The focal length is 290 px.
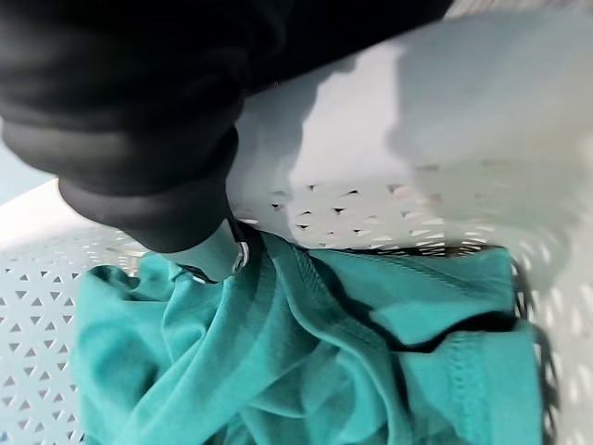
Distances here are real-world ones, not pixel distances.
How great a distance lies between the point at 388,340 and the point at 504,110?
3.76 inches

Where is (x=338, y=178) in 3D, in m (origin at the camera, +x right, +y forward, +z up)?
(0.014, 0.075, 0.015)

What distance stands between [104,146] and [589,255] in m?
0.12

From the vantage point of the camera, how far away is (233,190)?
89mm

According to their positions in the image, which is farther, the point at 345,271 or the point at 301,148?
the point at 345,271

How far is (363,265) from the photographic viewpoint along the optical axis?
121 millimetres

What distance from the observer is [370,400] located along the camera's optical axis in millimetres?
117

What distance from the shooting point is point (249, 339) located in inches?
4.59

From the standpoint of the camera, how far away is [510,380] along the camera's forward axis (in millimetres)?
101

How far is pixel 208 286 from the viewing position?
5.14 inches

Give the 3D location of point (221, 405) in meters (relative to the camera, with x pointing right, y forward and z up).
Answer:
(-0.024, 0.117, -0.067)

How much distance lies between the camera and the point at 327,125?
6.5cm

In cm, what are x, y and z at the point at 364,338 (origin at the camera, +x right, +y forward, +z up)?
(3.3, 11.8, -4.1)

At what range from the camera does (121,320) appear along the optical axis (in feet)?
0.49

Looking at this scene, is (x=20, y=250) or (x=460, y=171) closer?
(x=460, y=171)

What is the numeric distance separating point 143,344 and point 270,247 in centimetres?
8.8

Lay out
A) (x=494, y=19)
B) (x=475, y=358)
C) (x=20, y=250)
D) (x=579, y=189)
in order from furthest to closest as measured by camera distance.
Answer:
(x=20, y=250)
(x=475, y=358)
(x=579, y=189)
(x=494, y=19)

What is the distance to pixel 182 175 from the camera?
0.07 meters

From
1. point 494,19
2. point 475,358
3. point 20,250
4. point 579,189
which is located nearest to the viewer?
point 494,19

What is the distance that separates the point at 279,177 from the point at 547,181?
0.07 m

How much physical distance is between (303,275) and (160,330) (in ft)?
0.25

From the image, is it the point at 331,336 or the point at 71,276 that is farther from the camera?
the point at 71,276

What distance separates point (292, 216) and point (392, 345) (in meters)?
0.07
